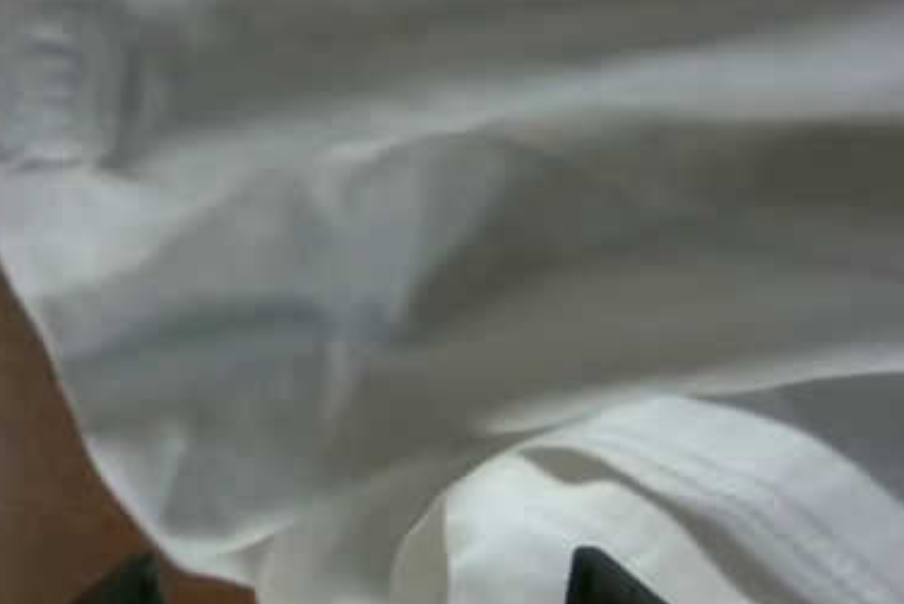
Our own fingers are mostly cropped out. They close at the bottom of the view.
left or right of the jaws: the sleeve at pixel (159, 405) Left.
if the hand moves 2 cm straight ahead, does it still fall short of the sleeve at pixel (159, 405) Yep.
